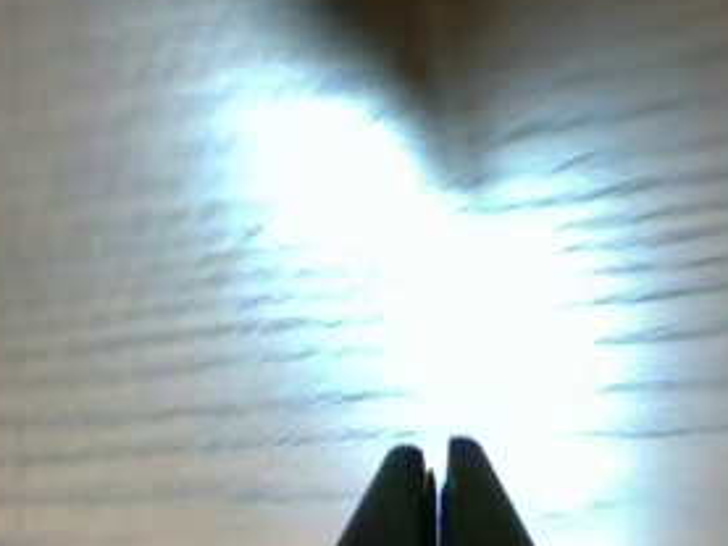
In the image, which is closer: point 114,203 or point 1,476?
point 114,203

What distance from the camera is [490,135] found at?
0.101m

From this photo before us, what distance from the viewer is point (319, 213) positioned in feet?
0.363

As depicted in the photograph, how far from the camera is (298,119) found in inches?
4.07

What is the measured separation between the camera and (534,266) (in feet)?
0.365

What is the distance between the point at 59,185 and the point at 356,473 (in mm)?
63

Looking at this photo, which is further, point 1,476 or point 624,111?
point 1,476

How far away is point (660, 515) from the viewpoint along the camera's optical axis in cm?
13.5

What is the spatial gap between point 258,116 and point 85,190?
27 millimetres

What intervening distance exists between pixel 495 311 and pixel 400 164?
25mm

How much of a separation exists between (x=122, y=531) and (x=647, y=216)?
10.4cm

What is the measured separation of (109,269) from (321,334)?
0.031 metres

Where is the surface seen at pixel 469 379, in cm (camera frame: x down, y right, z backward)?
(1.5, 1.5, -12.3)

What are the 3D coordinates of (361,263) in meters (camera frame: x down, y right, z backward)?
(-0.001, 0.000, -0.114)

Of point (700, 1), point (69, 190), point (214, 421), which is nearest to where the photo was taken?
point (700, 1)

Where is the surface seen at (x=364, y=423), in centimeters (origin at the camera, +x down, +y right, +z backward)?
(2.3, 0.0, -13.1)

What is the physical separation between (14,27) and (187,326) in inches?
1.82

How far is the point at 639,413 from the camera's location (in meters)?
0.123

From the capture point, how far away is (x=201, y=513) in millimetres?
147

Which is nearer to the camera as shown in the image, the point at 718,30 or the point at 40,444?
the point at 718,30

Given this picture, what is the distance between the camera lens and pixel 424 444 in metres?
0.132

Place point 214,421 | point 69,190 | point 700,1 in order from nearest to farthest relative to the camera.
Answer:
point 700,1
point 69,190
point 214,421

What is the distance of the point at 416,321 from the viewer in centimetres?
11.9
